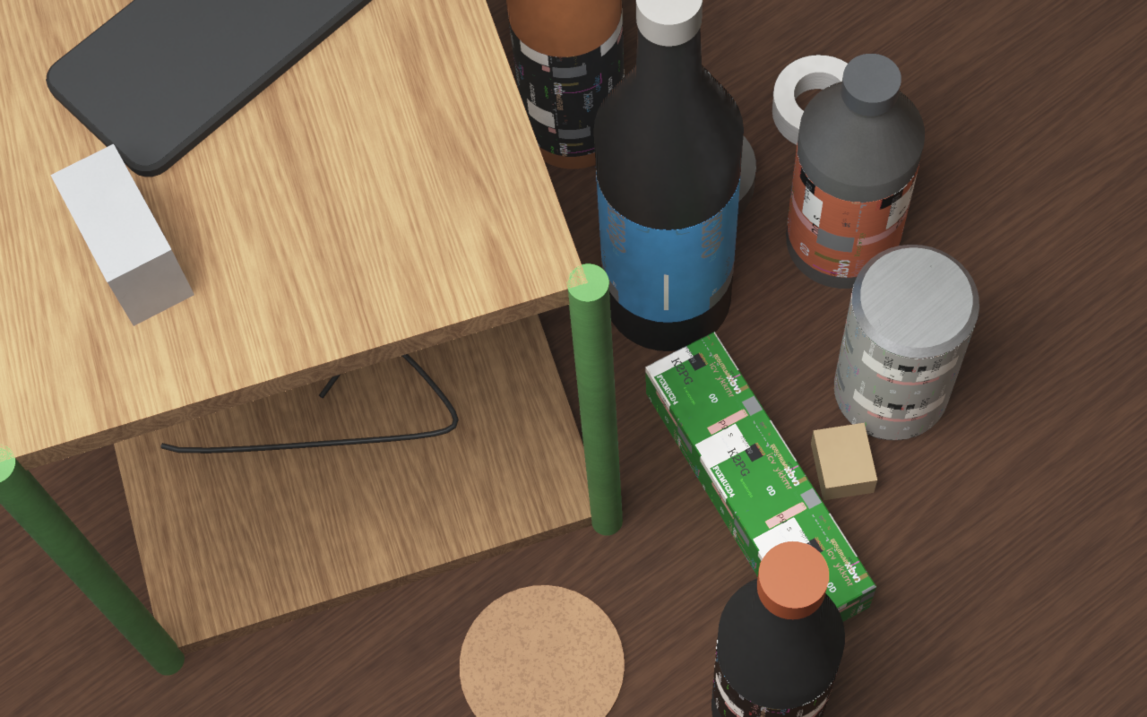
What depth does the camera see the point at (694,174) at? In millimeters, please. Answer in JSON. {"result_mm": 931}
depth from camera for the bottle seen at (853,172)
In millimeters, please. Answer in JSON. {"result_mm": 1004}
I need to know: is the point at (45,436) nearer the camera than the block seen at (843,462) is? Answer in JSON. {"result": true}
What depth does the camera see the point at (610,156) at? In millimeters, please. Answer in JSON. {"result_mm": 941}
